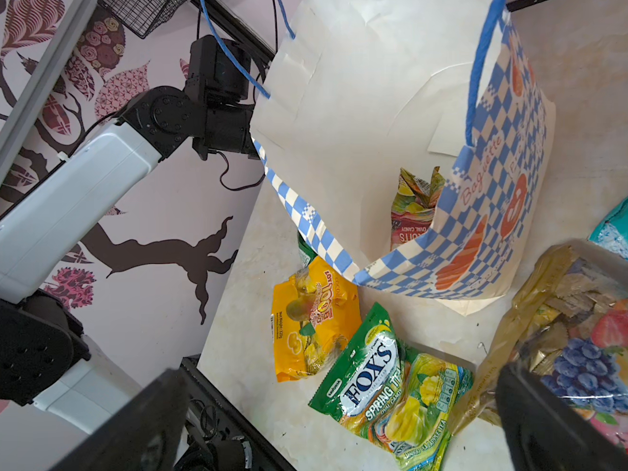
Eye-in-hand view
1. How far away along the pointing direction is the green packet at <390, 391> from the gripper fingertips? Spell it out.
Seven inches
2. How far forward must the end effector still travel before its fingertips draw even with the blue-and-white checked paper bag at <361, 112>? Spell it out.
Sixteen inches
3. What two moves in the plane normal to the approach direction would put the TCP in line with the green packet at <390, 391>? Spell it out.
Right two inches and down eleven inches
